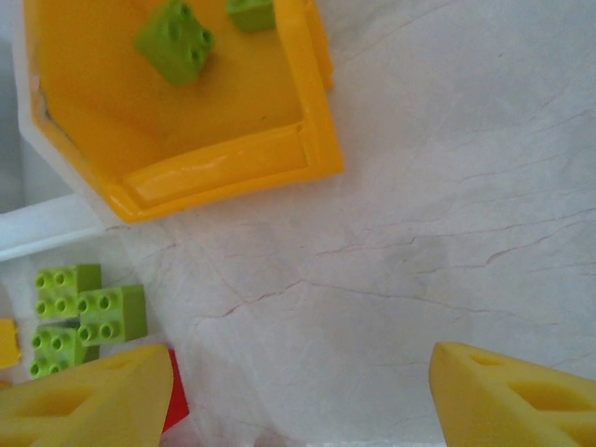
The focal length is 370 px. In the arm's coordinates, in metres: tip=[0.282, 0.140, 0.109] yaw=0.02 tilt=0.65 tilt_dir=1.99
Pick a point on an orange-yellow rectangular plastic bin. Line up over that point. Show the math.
Orange-yellow rectangular plastic bin: pixel (160, 148)
Going straight down, the gripper lands at: (354, 317)
Error right in the image ≈ -0.112 m
Error up in the image ≈ 0.098 m
Image right, in the arm's axes = (cos(yaw), sin(yaw)) = (cos(0.02), sin(0.02)) = (1.000, 0.020)
Image up, in the arm's axes = (-sin(yaw), cos(yaw)) = (-0.020, 1.000)
Move = error right · image right + error up · image up = -0.112 · (1.000, 0.020) + 0.098 · (-0.020, 1.000) = (-0.114, 0.096) m
Goal = tip + move = (0.282, 0.140) + (-0.114, 0.096) = (0.168, 0.236) m
Distance to move = √((-0.114)² + 0.096²) = 0.149 m
Already lined up (within 0.02 m)? 0.149 ≥ 0.02, so no
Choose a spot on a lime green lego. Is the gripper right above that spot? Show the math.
Lime green lego: pixel (174, 42)
Going straight down, the gripper lands at: (354, 317)
Error right in the image ≈ -0.083 m
Error up in the image ≈ 0.144 m
Image right, in the arm's axes = (cos(yaw), sin(yaw)) = (cos(0.02), sin(0.02)) = (1.000, 0.020)
Image up, in the arm's axes = (-sin(yaw), cos(yaw)) = (-0.020, 1.000)
Move = error right · image right + error up · image up = -0.083 · (1.000, 0.020) + 0.144 · (-0.020, 1.000) = (-0.086, 0.142) m
Goal = tip + move = (0.282, 0.140) + (-0.086, 0.142) = (0.196, 0.282) m
Distance to move = √((-0.086)² + 0.142²) = 0.166 m
Lined up (within 0.02 m)? 0.166 ≥ 0.02, so no
